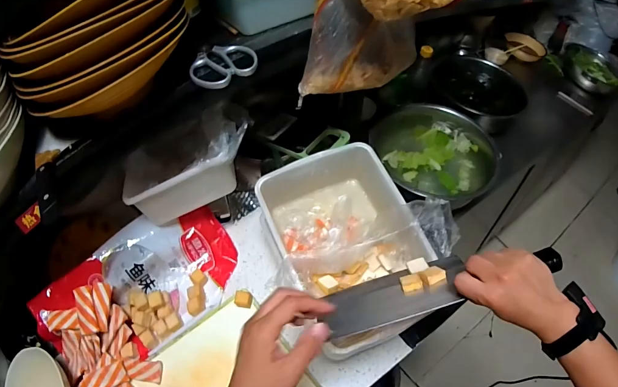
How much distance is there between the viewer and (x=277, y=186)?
0.589 metres

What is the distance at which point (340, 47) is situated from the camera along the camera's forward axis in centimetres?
55.2

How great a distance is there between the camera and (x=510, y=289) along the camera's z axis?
32.7cm

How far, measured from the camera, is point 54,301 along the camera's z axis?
1.802 feet

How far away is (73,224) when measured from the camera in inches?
24.51

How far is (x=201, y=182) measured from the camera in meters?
0.608

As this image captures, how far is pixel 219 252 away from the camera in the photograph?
0.694 meters

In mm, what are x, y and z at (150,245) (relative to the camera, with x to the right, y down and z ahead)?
(-294, 83, 644)

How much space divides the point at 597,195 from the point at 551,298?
76.69 inches

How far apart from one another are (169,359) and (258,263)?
241 millimetres

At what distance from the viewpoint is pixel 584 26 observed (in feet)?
3.838

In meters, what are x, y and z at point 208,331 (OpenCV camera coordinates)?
(-0.177, 0.226, 0.596)

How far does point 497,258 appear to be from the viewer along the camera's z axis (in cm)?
35.5

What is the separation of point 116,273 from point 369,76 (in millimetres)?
566

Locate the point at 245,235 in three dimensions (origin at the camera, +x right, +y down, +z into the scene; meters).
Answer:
(-0.125, 0.079, 0.729)

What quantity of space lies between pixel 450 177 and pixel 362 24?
43.3 centimetres
